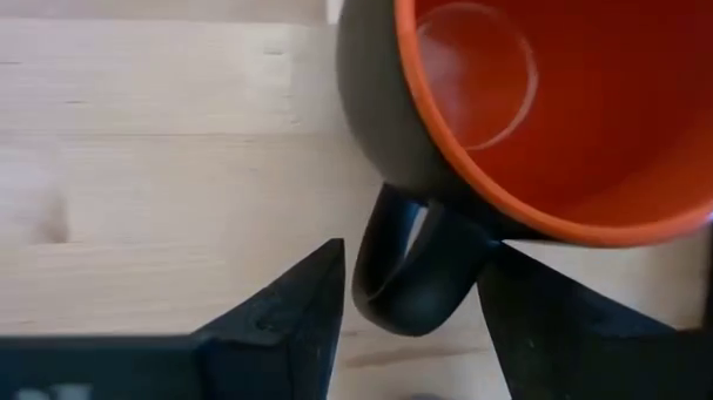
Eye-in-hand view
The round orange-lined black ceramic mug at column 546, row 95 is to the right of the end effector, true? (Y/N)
Y
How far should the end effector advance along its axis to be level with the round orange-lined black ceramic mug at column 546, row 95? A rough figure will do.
roughly 3 centimeters
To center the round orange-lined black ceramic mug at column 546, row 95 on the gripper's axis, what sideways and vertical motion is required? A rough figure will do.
5 centimeters right / 4 centimeters up
